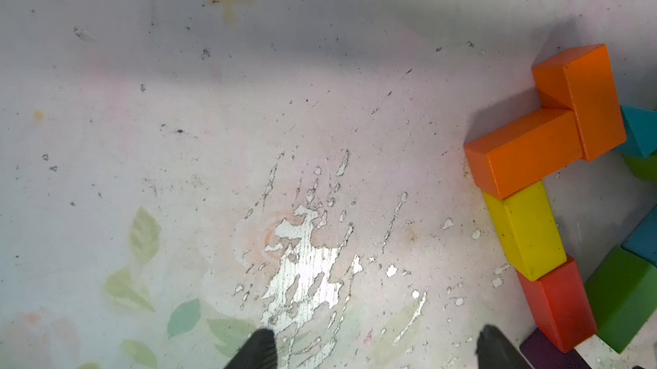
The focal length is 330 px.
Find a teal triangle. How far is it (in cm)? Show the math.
Location: (651, 131)
Opposite edges: (648, 156), (656, 111)
Size in the image = sqrt((656 - 648)**2 + (156 - 111)**2) = 46 px
Actual size ~ 2.7 cm
Distance from the camera = focal length * actual size / size in the image = 330 * 2.7 / 46 = 19.4 cm
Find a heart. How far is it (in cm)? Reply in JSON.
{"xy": [577, 217], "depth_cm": 24.6}
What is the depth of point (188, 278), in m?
0.197
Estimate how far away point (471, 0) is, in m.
0.201
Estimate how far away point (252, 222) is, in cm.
19.9
